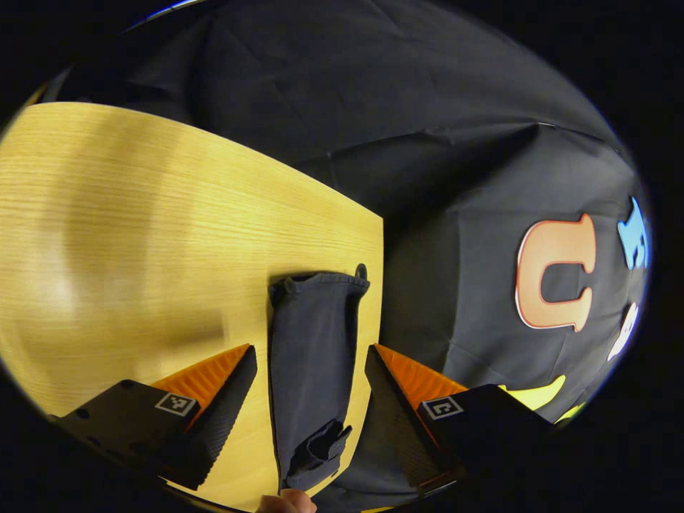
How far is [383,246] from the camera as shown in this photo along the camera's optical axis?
54.0 cm

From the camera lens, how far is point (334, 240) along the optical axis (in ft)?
1.127

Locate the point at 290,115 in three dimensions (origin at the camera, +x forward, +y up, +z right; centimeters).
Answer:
(47.1, 41.6, -12.1)

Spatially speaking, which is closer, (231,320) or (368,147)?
(231,320)

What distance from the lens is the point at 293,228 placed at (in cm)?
26.1

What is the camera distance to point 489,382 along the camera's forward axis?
0.402 meters

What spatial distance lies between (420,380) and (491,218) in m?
0.481

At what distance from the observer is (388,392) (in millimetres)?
92

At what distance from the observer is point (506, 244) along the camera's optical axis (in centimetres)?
41.7

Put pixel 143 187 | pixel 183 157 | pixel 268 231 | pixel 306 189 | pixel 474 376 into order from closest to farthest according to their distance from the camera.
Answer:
1. pixel 143 187
2. pixel 183 157
3. pixel 268 231
4. pixel 306 189
5. pixel 474 376

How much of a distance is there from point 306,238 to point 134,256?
202 millimetres

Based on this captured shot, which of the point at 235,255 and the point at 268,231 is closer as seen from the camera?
the point at 235,255

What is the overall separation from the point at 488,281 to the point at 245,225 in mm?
491

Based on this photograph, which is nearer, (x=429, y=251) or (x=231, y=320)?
(x=231, y=320)

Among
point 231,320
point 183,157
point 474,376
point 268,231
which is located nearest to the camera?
point 183,157

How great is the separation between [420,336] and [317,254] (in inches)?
14.15

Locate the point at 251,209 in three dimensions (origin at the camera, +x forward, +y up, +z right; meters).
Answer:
(0.205, 0.052, -0.087)

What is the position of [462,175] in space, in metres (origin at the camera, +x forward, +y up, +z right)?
(0.472, 0.223, 0.299)

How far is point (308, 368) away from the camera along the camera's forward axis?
26.5 centimetres

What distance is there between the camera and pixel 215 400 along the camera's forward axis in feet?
0.223

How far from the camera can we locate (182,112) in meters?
0.426

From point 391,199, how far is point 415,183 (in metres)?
0.079

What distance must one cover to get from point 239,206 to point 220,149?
0.068 meters
